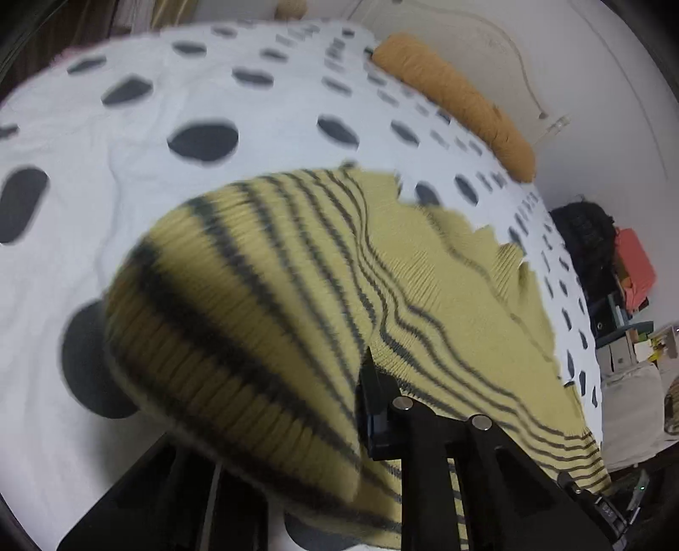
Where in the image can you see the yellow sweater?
(446, 288)

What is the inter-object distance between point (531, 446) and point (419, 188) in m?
0.328

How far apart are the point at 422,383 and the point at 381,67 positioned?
3.323 feet

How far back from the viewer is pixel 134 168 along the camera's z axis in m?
0.127

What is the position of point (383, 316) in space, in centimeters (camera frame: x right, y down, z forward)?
(2.9, 1.9, 14.9)

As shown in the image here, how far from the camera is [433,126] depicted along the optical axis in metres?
0.507

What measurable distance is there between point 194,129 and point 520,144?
3.796 ft

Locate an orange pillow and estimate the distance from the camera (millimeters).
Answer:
(458,106), 719 millimeters

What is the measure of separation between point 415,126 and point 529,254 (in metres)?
0.348

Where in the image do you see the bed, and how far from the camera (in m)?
(127, 212), 0.115 m

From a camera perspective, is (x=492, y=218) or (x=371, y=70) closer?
(x=492, y=218)

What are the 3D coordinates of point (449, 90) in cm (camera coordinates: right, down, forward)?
(42.5, -71.4, 69.3)

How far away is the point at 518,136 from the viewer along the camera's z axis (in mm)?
763

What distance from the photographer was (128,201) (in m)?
0.117

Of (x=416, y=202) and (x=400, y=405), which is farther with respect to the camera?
(x=416, y=202)

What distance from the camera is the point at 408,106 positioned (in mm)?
507

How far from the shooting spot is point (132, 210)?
0.117 meters

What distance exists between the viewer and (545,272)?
0.463m

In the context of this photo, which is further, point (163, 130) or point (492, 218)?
point (492, 218)

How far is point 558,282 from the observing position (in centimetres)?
52.2
